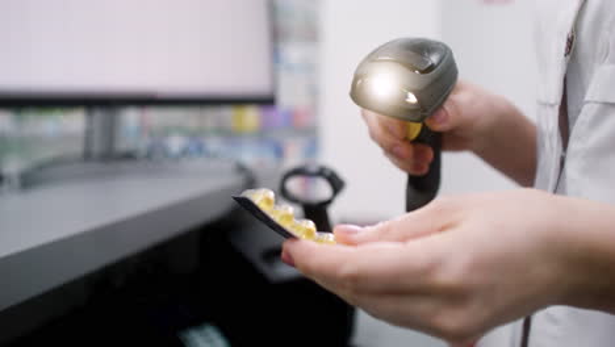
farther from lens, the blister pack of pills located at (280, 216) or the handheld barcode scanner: The handheld barcode scanner.
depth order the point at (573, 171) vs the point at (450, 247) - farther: The point at (573, 171).
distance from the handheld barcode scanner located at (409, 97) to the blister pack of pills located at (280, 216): 0.164 meters.
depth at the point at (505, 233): 0.353 meters.
